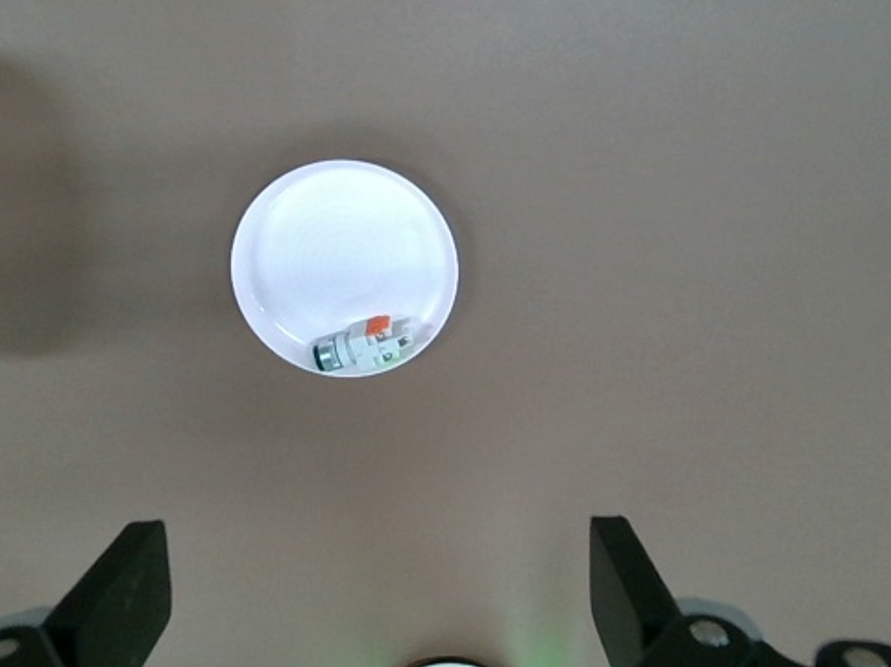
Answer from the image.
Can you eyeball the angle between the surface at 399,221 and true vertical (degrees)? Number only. 86
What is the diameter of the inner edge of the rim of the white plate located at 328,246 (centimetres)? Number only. 17
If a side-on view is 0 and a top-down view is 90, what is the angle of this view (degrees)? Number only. 68
